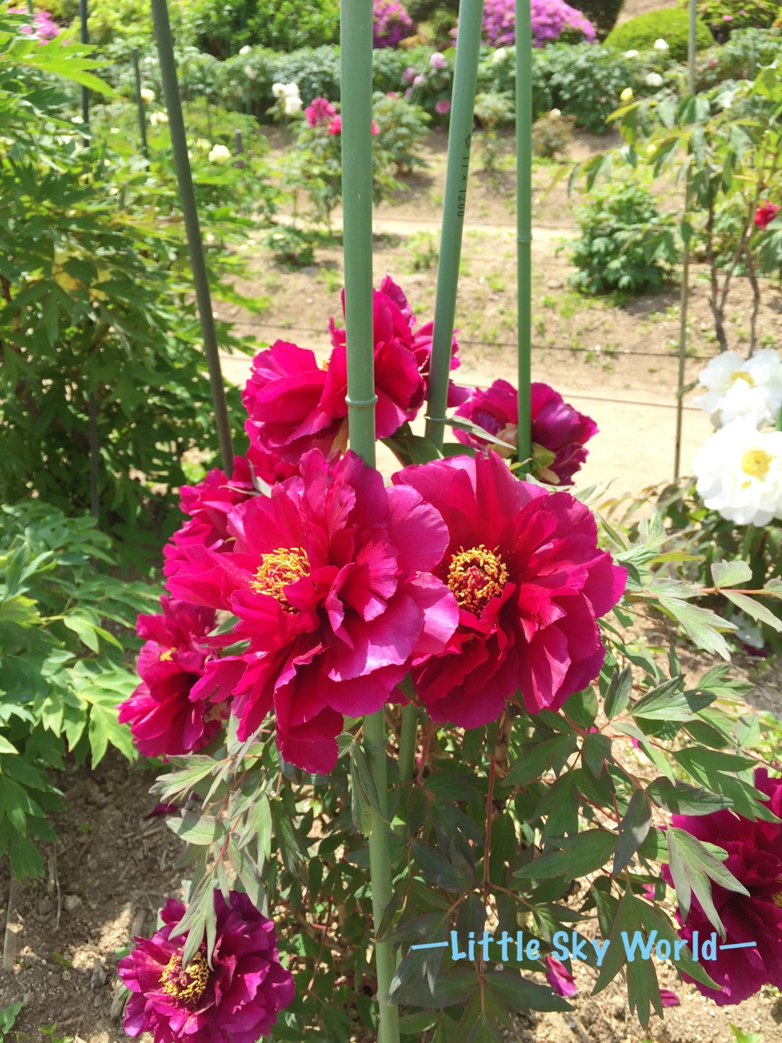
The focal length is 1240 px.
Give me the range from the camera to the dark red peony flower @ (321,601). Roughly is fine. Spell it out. Eighty-four centimetres.
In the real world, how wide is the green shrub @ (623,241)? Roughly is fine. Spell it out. Forty-four centimetres.
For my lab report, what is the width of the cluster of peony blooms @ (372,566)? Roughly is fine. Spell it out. Thirty-five centimetres.
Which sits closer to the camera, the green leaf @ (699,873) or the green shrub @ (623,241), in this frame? The green leaf.
